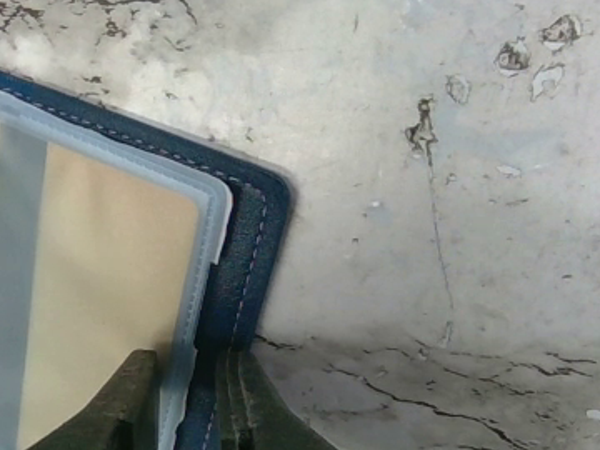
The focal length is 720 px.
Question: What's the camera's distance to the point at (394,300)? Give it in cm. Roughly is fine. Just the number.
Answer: 13

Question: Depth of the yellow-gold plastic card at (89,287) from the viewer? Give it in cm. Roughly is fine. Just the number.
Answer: 15

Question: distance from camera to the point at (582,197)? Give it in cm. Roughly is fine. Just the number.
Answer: 12

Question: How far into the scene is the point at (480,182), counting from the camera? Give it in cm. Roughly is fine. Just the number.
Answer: 12

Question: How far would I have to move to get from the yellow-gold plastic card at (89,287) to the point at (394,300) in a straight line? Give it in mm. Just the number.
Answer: 63

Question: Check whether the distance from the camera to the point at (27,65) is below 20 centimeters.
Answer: Yes.

